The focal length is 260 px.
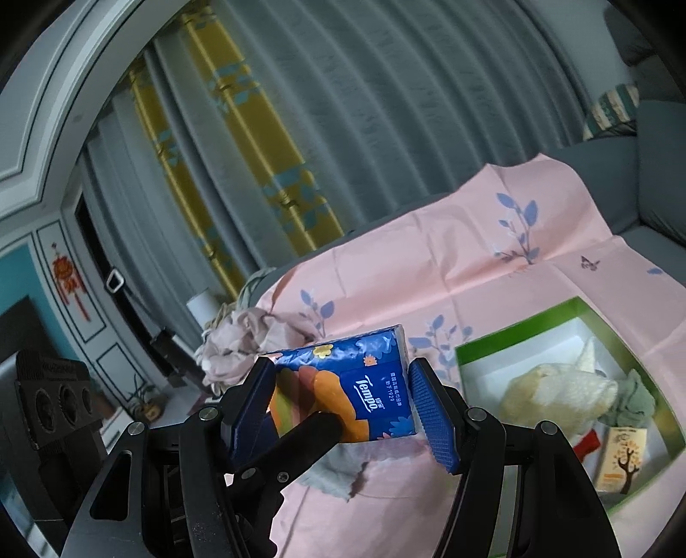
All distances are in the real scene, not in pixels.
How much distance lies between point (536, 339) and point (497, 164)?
34.96 inches

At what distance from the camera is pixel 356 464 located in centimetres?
29.7

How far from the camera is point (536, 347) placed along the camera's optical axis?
29.0 cm

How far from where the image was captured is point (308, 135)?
0.952 metres

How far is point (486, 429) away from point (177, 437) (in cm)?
9.9

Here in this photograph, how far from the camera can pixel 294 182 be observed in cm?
104.5

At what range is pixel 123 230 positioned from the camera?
1319mm

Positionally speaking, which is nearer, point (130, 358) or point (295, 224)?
point (295, 224)

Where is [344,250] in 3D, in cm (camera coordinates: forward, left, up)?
(71.6, -0.9, 11.7)

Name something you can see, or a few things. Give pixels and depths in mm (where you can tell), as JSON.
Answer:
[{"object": "green box", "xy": [471, 347], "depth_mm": 312}, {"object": "cream plush", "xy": [553, 390], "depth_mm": 187}, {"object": "small tissue packet", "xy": [622, 459]}, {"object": "grey-green cloth", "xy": [635, 404]}]

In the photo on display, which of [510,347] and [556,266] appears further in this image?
[556,266]

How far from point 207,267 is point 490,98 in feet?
5.247

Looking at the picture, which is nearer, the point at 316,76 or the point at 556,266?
the point at 556,266

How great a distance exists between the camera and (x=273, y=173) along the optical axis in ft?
3.326

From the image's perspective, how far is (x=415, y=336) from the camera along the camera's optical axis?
0.510m

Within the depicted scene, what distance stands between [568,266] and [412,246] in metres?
0.376

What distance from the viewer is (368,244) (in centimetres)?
67.9

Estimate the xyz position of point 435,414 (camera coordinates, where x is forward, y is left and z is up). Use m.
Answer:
(0.083, -0.033, -0.043)
